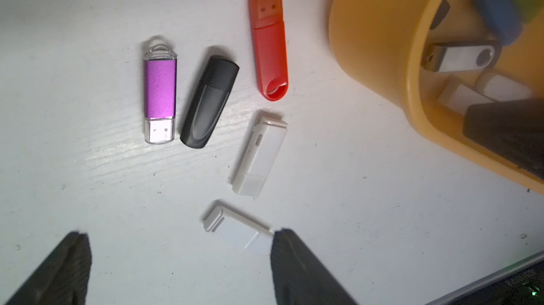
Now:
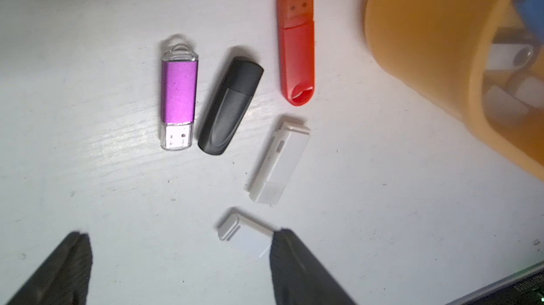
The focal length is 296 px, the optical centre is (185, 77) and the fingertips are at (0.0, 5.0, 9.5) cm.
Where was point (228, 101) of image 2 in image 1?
[207, 97]
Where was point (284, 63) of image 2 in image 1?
[259, 61]
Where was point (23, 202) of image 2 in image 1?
[18, 194]
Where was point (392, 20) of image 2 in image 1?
[349, 21]
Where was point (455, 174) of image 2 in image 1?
[434, 167]
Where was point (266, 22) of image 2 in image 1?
[240, 23]
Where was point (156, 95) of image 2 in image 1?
[139, 92]
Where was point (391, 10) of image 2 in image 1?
[348, 12]
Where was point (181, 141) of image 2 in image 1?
[164, 135]
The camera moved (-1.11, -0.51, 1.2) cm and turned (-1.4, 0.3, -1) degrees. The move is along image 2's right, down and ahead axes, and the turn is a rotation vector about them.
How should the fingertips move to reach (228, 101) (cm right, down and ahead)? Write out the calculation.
Same point in image 1: (207, 97)
Lens distortion: small
With the camera's turn undone = (207, 97) rotated by (1.4, -0.3, 1) degrees = (205, 90)
Shift in x = 205 − 228 = -23 px
Pixels from centre = 205 − 185 = 20 px
Depth = (focal length × move right − pixels from centre × move ahead) ÷ shift = (296 × (-1.11) − 20 × 1.2) ÷ (-23) = (-328.56 − 24) ÷ (-23) = -352.56 ÷ (-23) = 15.3 cm
Right of the camera = (x − centre x) × depth ÷ focal length = (228 − 185) × 15.3 ÷ 296 = 2.2 cm
Down from the camera = (y − centre y) × depth ÷ focal length = (101 − 77) × 15.3 ÷ 296 = 1.2 cm
From the fingertips = (right, down, depth) − fingertips = (2.2, 1.2, 15.3) − (0.0, 5.0, 9.5) = (2.2, -3.8, 5.8) cm
Between the fingers? no
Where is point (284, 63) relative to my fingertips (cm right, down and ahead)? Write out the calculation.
Same point in image 1: (259, 61)
Lens distortion: small
With the camera's turn undone = (259, 61) rotated by (1.4, -0.3, 1) degrees = (258, 55)
Shift in x = 258 − 284 = -26 px
Pixels from centre = 258 − 185 = 73 px
Depth = (focal length × move right − pixels from centre × move ahead) ÷ shift = (296 × (-1.11) − 73 × 1.2) ÷ (-26) = (-328.56 − 87.6) ÷ (-26) = -416.16 ÷ (-26) = 16.0 cm
Right of the camera = (x − centre x) × depth ÷ focal length = (284 − 185) × 16.0 ÷ 296 = 5.4 cm
Down from the camera = (y − centre y) × depth ÷ focal length = (63 − 77) × 16.0 ÷ 296 = -0.8 cm
From the fingertips = (right, down, depth) − fingertips = (5.4, -0.8, 16.0) − (0.0, 5.0, 9.5) = (5.4, -5.8, 6.5) cm
Between the fingers? no
